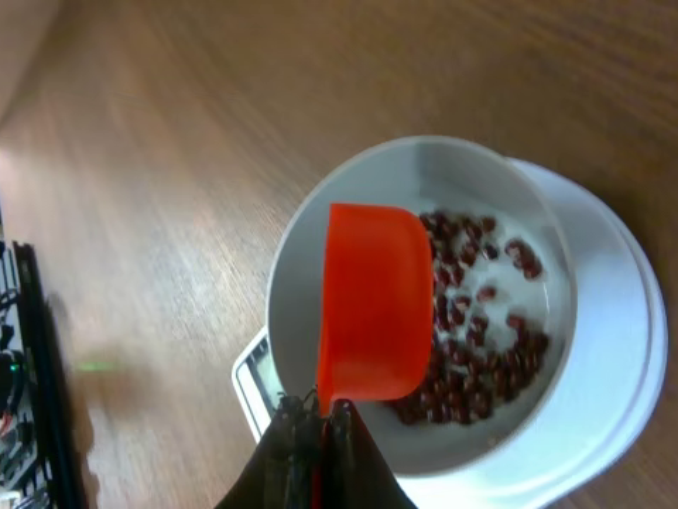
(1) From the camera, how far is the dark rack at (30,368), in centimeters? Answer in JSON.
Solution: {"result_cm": 45.5}
